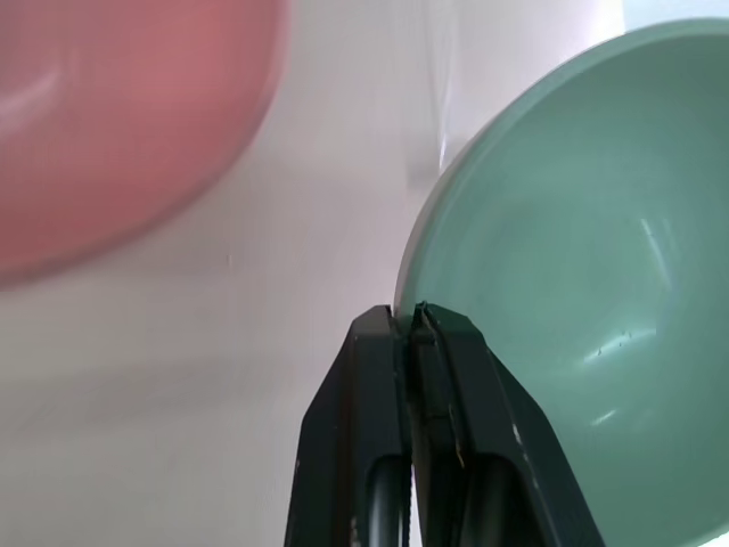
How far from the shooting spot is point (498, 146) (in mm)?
98

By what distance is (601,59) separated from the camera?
3.38 inches

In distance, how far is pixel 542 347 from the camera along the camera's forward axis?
0.448 ft

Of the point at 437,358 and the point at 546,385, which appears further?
the point at 546,385

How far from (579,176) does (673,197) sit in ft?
0.111

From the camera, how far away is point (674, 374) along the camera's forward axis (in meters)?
0.141

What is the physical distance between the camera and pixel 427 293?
107 mm

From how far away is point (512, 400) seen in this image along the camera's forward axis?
6.8 centimetres

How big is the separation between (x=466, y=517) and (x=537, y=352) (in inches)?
3.33

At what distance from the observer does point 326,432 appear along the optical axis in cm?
6.5

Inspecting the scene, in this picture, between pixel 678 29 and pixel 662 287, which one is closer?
pixel 678 29

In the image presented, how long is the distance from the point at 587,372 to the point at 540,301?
2.8 cm

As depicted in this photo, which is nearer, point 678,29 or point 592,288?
point 678,29

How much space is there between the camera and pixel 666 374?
141mm

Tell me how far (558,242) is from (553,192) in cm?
1.6

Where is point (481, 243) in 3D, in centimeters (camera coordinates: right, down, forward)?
(3.2, -0.8, 12.1)

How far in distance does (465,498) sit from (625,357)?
0.104 m

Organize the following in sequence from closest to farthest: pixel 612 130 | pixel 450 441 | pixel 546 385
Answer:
pixel 450 441 < pixel 612 130 < pixel 546 385

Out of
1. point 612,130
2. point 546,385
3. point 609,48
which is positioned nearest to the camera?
point 609,48

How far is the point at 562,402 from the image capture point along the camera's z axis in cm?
13.9

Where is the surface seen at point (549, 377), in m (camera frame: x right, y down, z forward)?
(0.058, 0.032, 0.138)

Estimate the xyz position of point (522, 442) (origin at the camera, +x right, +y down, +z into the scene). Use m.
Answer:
(0.022, 0.023, 0.060)

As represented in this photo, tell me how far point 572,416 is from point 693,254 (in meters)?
0.062
